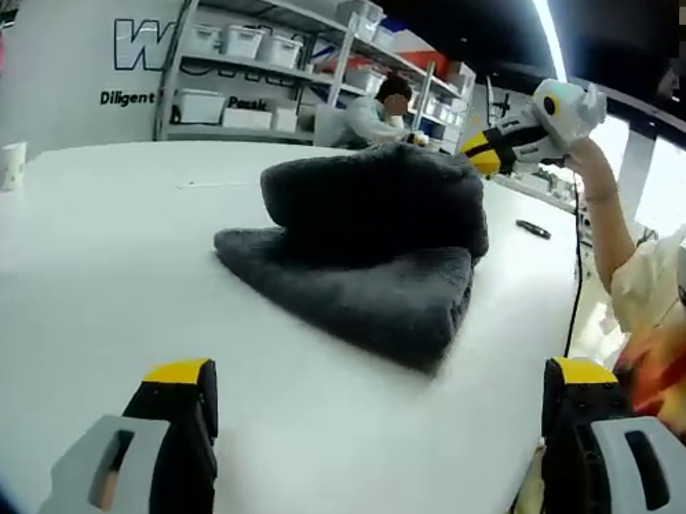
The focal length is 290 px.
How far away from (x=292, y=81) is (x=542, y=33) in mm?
3331

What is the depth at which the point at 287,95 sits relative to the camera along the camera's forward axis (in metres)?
2.769

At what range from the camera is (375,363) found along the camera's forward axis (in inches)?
7.69

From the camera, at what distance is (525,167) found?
281mm

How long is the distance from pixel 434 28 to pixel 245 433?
187.92 inches

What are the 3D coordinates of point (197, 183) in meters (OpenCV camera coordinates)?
(-0.271, -0.128, 0.479)

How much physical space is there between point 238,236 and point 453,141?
5206mm

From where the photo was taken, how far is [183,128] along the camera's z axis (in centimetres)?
182.9

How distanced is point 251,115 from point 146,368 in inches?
101.05

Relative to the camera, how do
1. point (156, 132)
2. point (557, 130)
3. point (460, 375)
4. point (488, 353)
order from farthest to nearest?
point (156, 132) → point (557, 130) → point (488, 353) → point (460, 375)

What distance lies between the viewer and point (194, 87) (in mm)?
2065

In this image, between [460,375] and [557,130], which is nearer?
[460,375]

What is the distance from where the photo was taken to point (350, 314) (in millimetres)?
214

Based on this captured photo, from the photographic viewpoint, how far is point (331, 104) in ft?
8.080

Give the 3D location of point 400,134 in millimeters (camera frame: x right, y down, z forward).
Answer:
(305, -674, 1481)

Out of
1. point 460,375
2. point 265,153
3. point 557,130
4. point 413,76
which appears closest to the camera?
point 460,375

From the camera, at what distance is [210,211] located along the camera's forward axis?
0.383 metres

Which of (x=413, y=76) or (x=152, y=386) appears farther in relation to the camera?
(x=413, y=76)

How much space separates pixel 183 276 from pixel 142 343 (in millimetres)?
91

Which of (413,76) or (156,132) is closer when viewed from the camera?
(156,132)

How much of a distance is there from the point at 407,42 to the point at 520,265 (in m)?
4.576

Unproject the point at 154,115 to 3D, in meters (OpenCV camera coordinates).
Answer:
(-1.694, -1.172, 1.934)

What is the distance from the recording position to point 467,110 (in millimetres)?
4480
